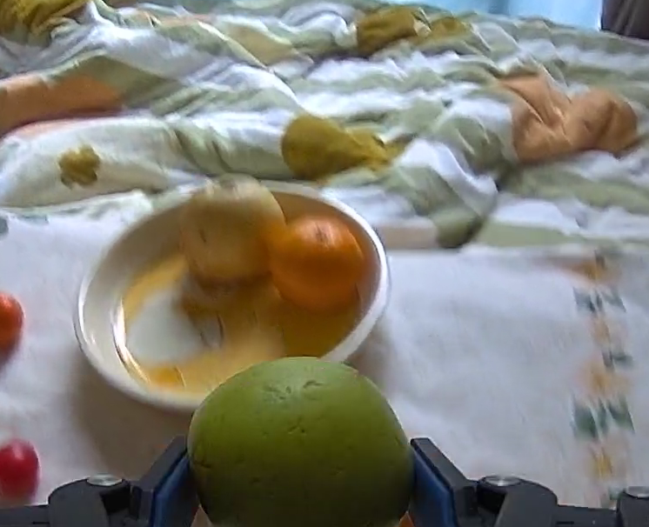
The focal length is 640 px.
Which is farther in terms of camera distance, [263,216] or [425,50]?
[425,50]

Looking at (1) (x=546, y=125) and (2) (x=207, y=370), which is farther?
(1) (x=546, y=125)

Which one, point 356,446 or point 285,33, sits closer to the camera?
point 356,446

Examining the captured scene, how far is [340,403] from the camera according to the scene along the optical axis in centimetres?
11.6

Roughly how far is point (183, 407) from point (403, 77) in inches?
33.70

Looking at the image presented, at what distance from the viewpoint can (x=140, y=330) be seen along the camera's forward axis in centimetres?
41.0

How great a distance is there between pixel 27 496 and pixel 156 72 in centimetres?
83.7

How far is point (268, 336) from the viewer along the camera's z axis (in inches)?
15.71

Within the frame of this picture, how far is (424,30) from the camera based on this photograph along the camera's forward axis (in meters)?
1.186

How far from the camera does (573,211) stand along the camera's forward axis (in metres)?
0.794

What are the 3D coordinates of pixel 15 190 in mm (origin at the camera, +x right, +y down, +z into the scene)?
(-444, -109, 859)

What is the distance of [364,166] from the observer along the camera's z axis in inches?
31.97

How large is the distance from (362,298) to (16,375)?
234 millimetres

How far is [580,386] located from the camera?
360 mm

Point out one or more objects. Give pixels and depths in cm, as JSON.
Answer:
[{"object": "orange", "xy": [317, 260], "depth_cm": 38.8}, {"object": "cream bowl", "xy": [107, 329], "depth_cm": 40.1}, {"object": "yellow pear", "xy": [227, 236], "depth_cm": 40.7}, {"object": "large green fruit", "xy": [303, 472], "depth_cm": 10.8}, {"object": "red fruit", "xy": [13, 468], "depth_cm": 31.6}]

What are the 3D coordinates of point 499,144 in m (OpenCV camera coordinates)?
(0.233, -0.159, 0.834)

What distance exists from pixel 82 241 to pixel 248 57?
2.084 ft

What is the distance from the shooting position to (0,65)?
1106mm
